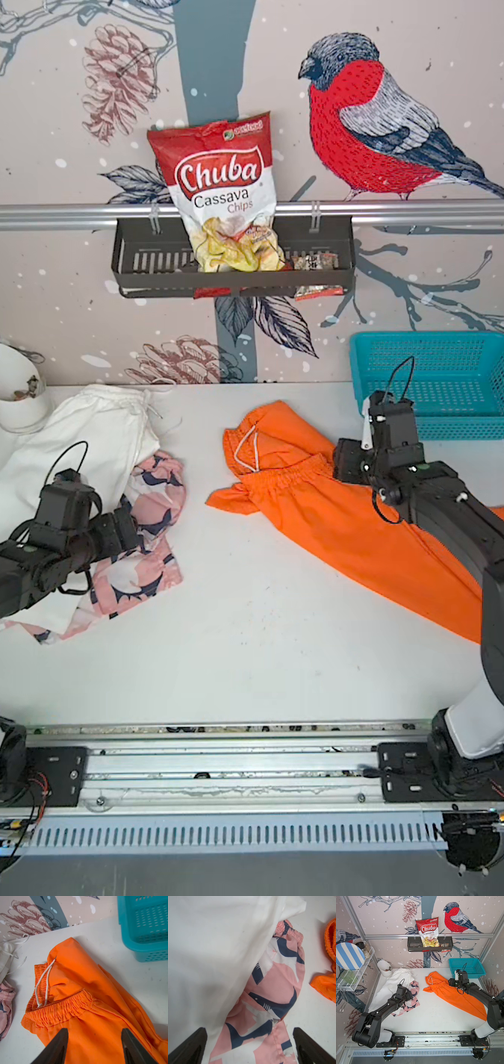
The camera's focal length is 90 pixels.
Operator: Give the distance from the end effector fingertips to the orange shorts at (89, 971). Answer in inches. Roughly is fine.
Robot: around 6 in
